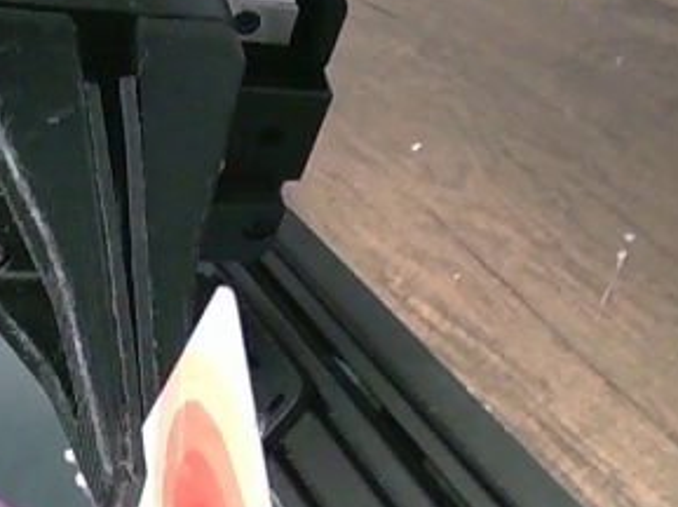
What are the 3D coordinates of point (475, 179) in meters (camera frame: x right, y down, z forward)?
(0.065, -0.034, 0.450)

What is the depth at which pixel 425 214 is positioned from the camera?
1.508 feet

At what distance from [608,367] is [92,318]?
0.266 metres

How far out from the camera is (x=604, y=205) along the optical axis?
1.304 feet

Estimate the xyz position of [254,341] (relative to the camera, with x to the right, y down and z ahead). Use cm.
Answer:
(-4.5, 4.7, 48.2)

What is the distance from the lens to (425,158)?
478 mm

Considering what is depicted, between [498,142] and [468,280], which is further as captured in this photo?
[498,142]

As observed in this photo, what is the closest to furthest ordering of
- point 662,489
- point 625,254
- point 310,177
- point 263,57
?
point 263,57, point 662,489, point 625,254, point 310,177

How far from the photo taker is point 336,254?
0.488 metres

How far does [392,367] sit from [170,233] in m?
0.294

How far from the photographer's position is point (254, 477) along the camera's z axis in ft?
0.289

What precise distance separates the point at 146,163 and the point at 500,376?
0.873 feet

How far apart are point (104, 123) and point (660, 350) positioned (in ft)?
0.860

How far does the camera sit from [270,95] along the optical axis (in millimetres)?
199

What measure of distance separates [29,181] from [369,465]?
29.4 cm

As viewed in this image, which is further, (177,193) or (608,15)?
(608,15)

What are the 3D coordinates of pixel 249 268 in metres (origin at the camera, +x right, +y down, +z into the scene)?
(-0.052, 0.010, 0.530)

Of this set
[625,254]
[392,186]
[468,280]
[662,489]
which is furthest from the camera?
[392,186]

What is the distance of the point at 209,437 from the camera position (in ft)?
0.335

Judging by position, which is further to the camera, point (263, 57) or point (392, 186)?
point (392, 186)

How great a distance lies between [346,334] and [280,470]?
7.5 cm

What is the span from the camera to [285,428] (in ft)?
1.462

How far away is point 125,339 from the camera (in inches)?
5.50
